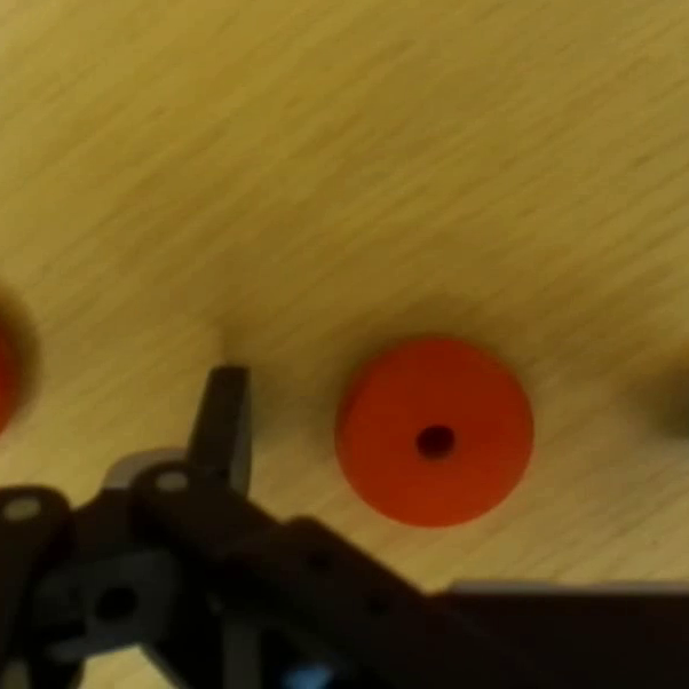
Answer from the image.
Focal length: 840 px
<question>gripper aperture needed for the orange disc? Report lengths in centimeters.</question>
<answer>3.6</answer>
<question>In this picture, how far from the camera is the orange disc? Report lengths in centimeters.</question>
<answer>15.2</answer>
<question>Distance, the table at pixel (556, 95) to the orange disc at pixel (436, 393)? Report lengths in centimeters.</question>
<answer>5.7</answer>
<question>So how far away from us is the table in this picture? Report lengths in centimeters.</question>
<answer>14.8</answer>
